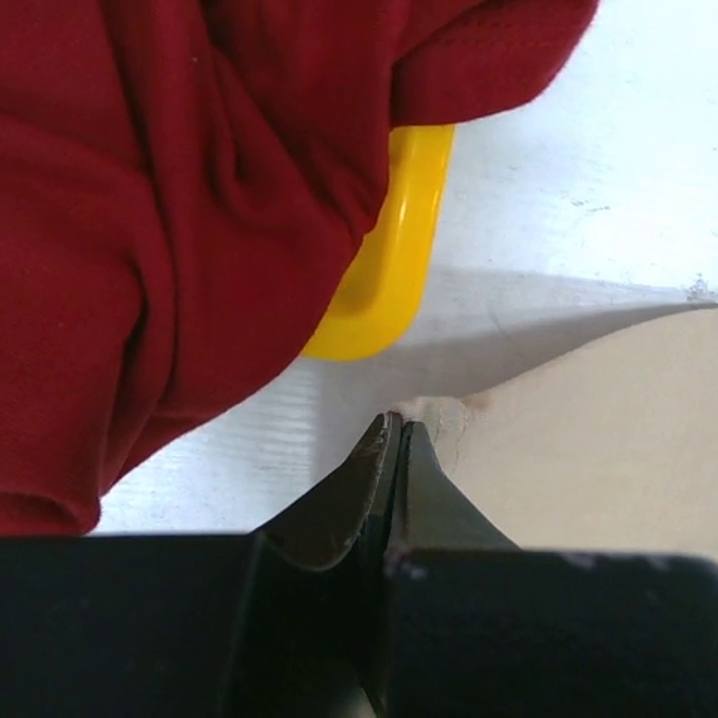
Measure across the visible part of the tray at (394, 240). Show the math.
Actual span ≈ 5.9 cm
Edge pixels: (348, 359), (443, 126)
Apparent span = sqrt((443 - 348)^2 + (359 - 126)^2) = 252 px
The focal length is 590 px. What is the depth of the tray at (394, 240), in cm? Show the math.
Depth = focal length * actual span / apparent span = 590 * 5.9 / 252 = 13.8 cm
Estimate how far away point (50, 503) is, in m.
0.10
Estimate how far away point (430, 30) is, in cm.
11.7
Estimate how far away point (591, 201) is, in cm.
21.6
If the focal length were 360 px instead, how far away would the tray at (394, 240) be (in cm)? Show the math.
Depth = focal length * actual span / apparent span = 360 * 5.9 / 252 = 8.4 cm
